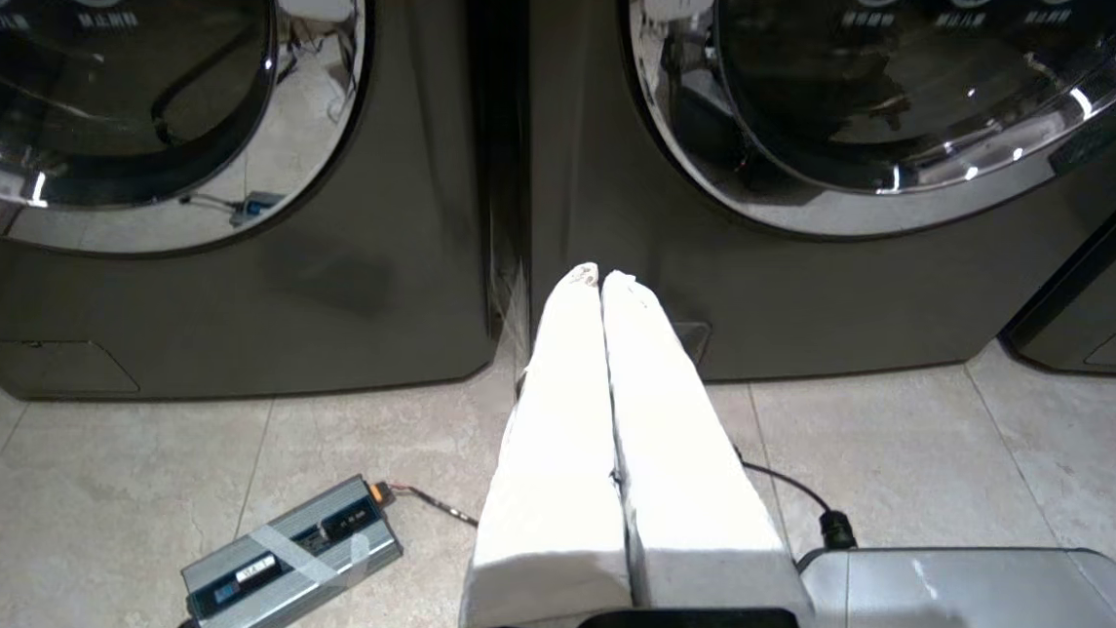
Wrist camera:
Query: Moving your eyes upward from the bottom of the picture, which do you hit first: the washer at (837, 149) or the floor tile at (885, 437)?
Result: The floor tile.
Query: With y growing downward, would a filter keeping objects whose y is greater than the y of the washer at (837, 149) keep the floor tile at (885, 437)?
Result: Yes.
